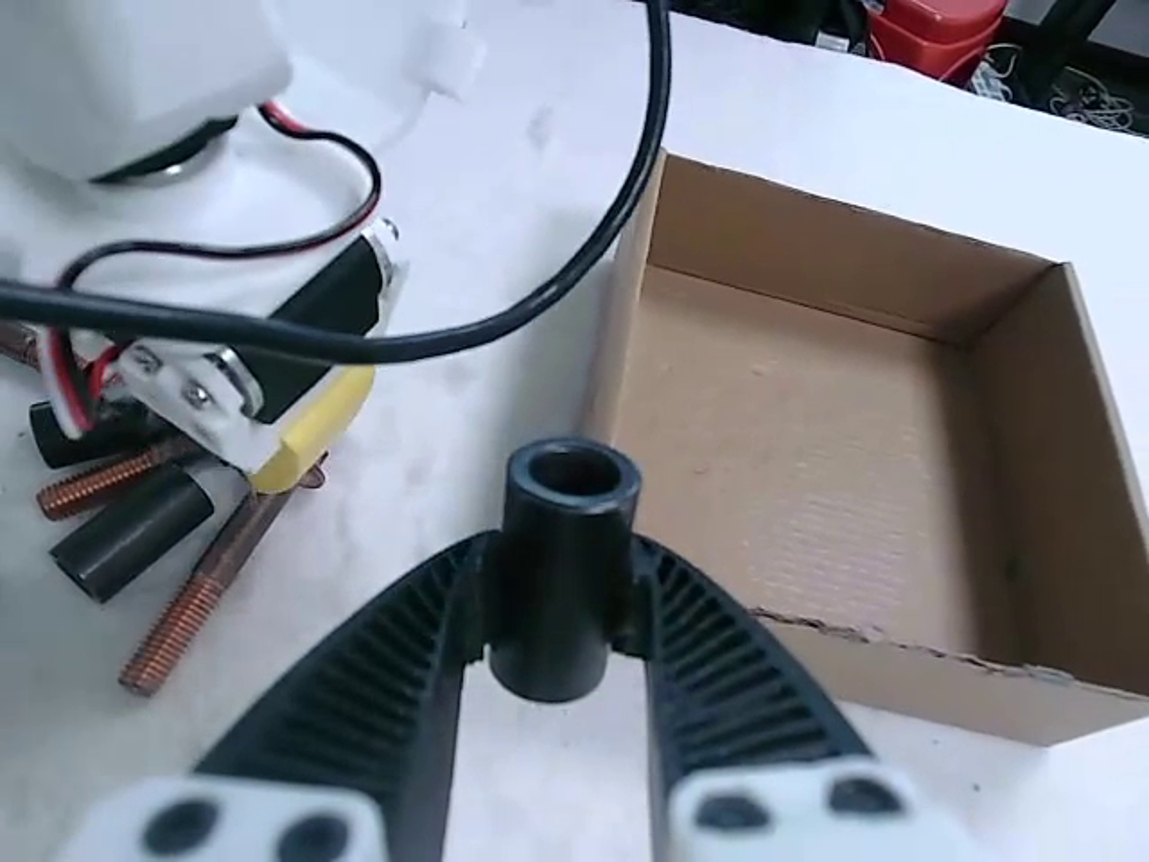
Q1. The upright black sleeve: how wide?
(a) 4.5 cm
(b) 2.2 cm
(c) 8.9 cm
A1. (b) 2.2 cm

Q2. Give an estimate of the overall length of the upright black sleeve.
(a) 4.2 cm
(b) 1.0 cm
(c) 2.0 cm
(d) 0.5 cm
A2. (a) 4.2 cm

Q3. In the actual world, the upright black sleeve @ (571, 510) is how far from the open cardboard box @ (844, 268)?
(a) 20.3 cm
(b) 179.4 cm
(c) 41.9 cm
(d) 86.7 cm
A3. (a) 20.3 cm

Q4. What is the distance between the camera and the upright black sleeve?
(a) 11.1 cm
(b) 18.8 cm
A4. (a) 11.1 cm

